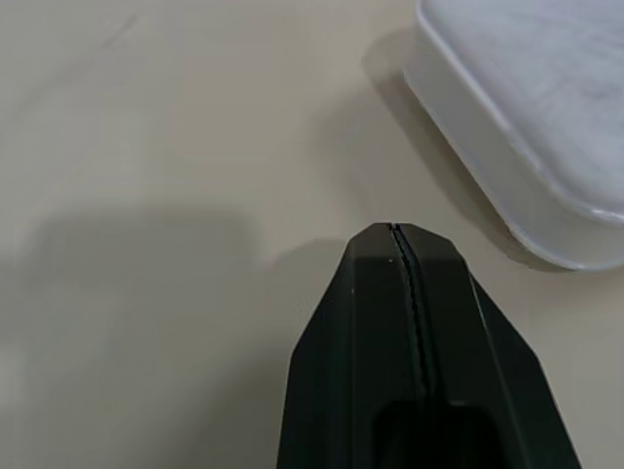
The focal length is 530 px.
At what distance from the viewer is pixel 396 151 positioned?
131 mm

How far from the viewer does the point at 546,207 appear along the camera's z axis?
100 mm

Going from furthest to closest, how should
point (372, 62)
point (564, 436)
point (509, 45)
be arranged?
point (372, 62)
point (509, 45)
point (564, 436)

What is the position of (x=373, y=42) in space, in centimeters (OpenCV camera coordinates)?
(1.8, -5.6, 15.1)

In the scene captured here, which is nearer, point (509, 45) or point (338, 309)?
point (338, 309)

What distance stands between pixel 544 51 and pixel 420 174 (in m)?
0.039

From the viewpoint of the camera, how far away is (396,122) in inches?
5.32

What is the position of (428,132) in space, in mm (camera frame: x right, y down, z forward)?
(30, -26, 133)

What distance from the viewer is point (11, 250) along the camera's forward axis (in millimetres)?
126

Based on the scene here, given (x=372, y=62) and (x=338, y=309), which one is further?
(x=372, y=62)

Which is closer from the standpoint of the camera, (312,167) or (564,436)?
(564,436)

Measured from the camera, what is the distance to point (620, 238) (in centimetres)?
9.8

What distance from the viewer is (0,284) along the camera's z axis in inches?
4.79

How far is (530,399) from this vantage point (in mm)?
60

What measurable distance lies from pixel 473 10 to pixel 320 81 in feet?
0.154

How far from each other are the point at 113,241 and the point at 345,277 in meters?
0.069

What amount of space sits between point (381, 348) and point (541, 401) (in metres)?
0.020

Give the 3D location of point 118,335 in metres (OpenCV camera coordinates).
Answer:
(-0.039, 0.020, 0.111)

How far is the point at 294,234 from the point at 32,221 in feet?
0.204

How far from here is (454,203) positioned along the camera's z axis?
0.401 ft

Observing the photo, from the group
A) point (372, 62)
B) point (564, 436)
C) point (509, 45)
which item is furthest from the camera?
point (372, 62)

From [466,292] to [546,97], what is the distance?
0.051m

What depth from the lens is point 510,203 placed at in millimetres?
111
